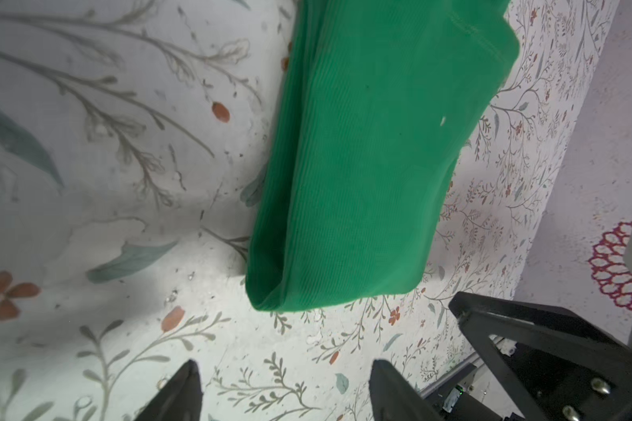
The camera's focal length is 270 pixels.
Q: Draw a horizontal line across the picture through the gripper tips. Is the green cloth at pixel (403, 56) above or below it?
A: above
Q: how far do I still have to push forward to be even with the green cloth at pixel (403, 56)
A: 8.2 cm
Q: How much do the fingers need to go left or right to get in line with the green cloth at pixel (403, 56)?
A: right 5.5 cm
